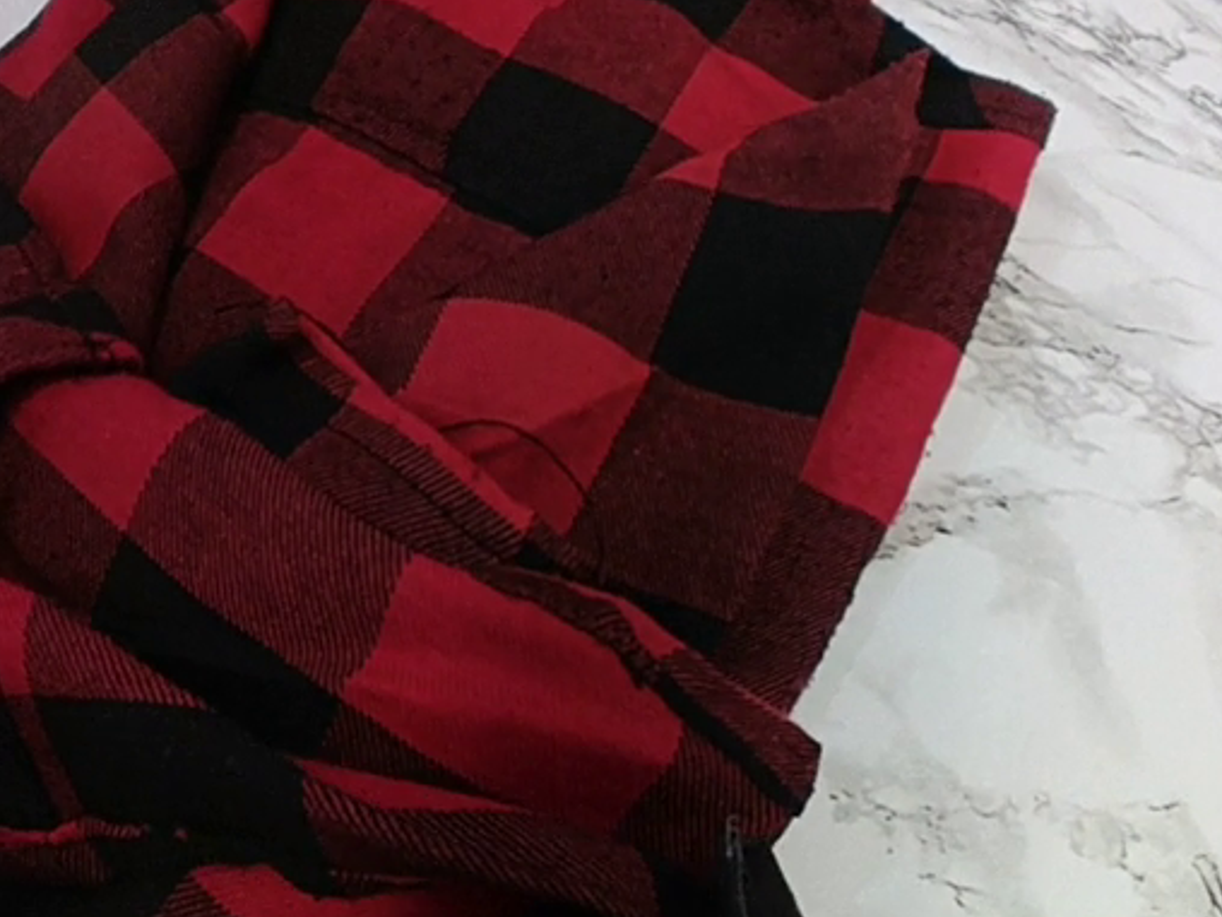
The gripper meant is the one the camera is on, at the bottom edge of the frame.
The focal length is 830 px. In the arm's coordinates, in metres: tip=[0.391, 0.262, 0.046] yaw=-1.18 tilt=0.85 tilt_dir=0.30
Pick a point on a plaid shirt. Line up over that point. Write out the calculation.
Plaid shirt: at (441, 302)
Where the gripper would land: (658, 890)
Error right in the image: about -0.036 m
Error up in the image: about 0.096 m
Image right, in the arm's axes = (cos(yaw), sin(yaw)) = (cos(-1.18), sin(-1.18)) = (0.381, -0.925)
Image up, in the arm's axes = (-sin(yaw), cos(yaw)) = (0.925, 0.381)
Move = error right * image right + error up * image up = -0.036 * (0.381, -0.925) + 0.096 * (0.925, 0.381) = (0.075, 0.070) m
Target = tip + move = (0.391, 0.262) + (0.075, 0.070) = (0.466, 0.332) m
Distance to move = sqrt(0.075^2 + 0.070^2) = 0.103 m
Lined up already (within 0.02 m)? 0.103 >= 0.02, so no
